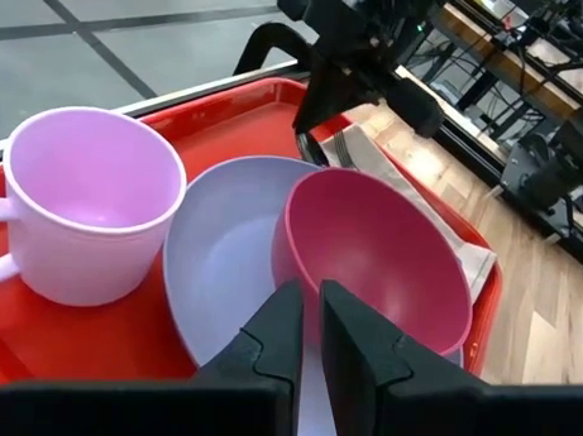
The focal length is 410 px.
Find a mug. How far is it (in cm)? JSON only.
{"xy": [95, 178], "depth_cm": 25.9}
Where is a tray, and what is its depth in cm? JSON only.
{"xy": [17, 336], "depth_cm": 22.9}
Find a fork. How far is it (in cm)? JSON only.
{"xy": [343, 147], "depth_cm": 48.2}
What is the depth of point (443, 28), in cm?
148.3
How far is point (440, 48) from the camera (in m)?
2.212
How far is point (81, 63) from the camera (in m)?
1.687
